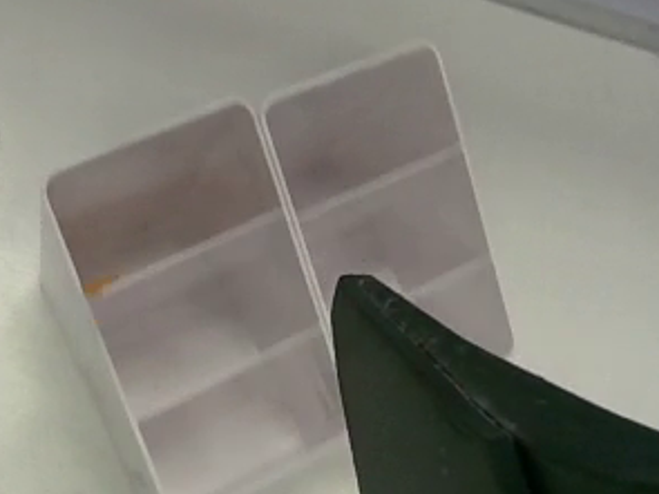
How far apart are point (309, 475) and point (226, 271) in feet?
0.384

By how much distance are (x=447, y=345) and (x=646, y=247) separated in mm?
503

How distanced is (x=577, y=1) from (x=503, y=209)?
179mm

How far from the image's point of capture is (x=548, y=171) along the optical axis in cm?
57.5

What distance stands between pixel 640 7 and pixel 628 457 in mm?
622

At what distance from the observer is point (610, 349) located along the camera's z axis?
0.549 m

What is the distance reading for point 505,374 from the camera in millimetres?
103

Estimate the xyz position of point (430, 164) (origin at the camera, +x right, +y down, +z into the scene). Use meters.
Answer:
(0.044, -0.038, 0.412)

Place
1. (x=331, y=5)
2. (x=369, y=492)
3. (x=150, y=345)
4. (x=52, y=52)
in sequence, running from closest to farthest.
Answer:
(x=369, y=492), (x=150, y=345), (x=52, y=52), (x=331, y=5)

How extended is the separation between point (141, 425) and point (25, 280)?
95 mm

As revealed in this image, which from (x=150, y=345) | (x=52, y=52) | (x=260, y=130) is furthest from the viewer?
(x=52, y=52)

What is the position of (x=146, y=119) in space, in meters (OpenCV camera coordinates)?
(-0.105, -0.073, 0.488)

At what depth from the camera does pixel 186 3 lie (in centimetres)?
52.1

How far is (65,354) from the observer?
43.4 centimetres

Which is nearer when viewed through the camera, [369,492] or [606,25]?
[369,492]

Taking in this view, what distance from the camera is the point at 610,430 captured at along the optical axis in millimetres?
88

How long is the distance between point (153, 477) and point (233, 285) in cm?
13.0

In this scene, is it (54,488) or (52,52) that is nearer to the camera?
(54,488)

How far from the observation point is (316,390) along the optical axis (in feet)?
1.384

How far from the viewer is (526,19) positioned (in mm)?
608

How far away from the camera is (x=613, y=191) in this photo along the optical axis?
586 millimetres

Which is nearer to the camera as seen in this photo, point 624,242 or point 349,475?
point 349,475

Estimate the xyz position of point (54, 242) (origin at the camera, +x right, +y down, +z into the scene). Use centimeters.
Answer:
(-10.8, -0.1, 33.3)
